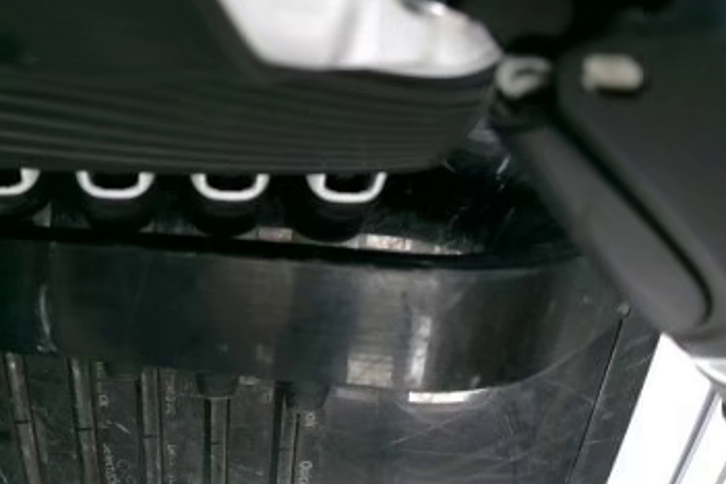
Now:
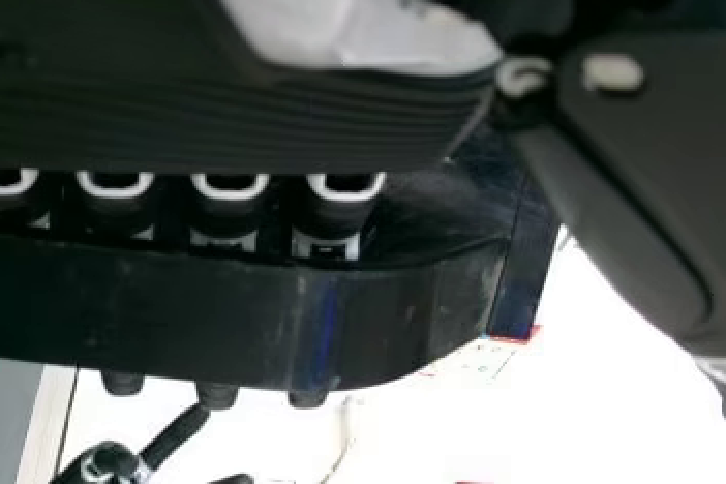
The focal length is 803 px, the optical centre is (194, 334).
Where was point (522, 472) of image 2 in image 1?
out of view
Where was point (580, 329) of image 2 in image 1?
out of view
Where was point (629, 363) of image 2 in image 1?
out of view
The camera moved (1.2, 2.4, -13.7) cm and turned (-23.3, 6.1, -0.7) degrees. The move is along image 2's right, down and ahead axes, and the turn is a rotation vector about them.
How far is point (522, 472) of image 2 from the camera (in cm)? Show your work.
Match in image 1: out of view, so can't triangulate
Depth ≈ 128.4 cm
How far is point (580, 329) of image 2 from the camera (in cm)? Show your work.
Match in image 1: out of view, so can't triangulate
Depth ≈ 98.8 cm
